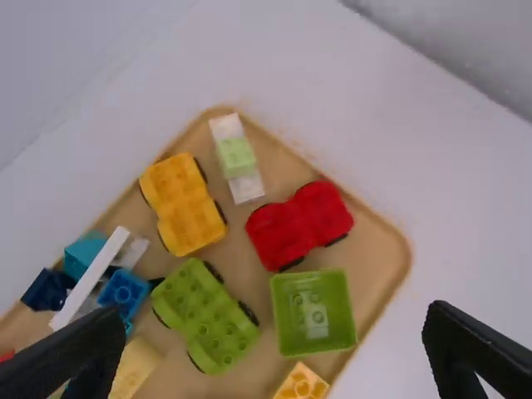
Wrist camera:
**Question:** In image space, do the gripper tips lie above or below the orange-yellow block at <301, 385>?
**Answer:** Above.

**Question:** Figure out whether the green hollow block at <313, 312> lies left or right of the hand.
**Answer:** Right.

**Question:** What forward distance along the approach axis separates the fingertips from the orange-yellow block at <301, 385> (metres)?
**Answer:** About 0.106 m.

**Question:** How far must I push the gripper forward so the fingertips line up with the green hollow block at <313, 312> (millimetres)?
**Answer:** About 139 mm.

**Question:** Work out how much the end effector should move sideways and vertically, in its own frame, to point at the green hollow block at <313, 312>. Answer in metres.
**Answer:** Right 0.035 m, then down 0.136 m.

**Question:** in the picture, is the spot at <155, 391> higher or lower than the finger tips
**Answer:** Lower.

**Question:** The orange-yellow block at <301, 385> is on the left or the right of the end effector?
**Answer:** Right.

